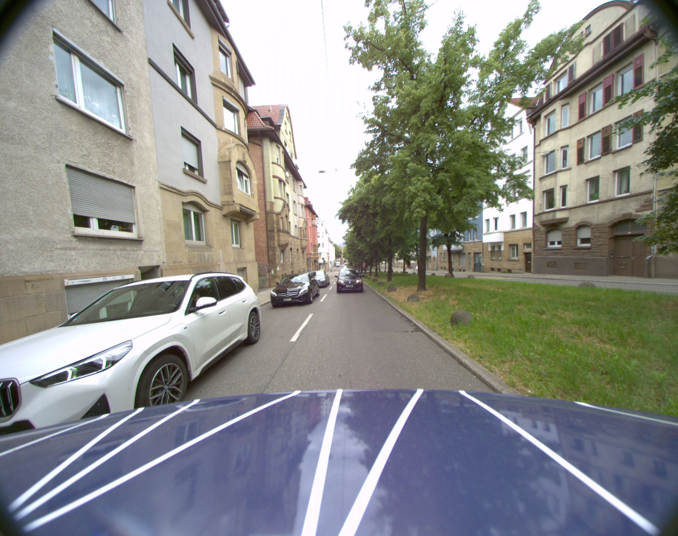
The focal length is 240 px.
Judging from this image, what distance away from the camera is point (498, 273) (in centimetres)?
2881

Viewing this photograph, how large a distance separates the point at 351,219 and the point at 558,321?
13.5 metres

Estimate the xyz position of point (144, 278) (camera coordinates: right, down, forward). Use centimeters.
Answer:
(-690, 26, 840)

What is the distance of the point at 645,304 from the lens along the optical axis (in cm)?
597

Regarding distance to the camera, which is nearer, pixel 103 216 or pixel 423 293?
pixel 103 216

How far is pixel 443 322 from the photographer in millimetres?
6212

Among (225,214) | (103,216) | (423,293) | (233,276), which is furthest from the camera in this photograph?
(233,276)

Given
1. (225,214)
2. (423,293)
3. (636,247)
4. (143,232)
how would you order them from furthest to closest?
(225,214), (423,293), (143,232), (636,247)

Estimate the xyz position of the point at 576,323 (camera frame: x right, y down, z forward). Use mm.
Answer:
(5041, 1125, 5073)

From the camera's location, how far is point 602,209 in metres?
16.9

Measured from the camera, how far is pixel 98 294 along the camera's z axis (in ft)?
20.9

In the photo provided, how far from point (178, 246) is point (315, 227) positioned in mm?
40457

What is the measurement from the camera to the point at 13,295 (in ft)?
15.4

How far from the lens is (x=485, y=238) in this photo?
29.5 metres

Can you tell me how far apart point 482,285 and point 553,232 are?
14.4 meters

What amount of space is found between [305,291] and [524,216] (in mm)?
25864

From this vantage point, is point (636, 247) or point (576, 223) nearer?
point (636, 247)

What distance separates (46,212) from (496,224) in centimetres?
3367

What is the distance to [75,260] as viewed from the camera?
19.3ft

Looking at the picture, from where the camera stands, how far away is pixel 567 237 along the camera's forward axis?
1971 centimetres

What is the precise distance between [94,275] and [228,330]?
5091 millimetres

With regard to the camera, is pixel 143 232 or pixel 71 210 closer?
pixel 71 210

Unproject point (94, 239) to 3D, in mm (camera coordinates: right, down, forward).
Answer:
(-6651, -837, 6442)
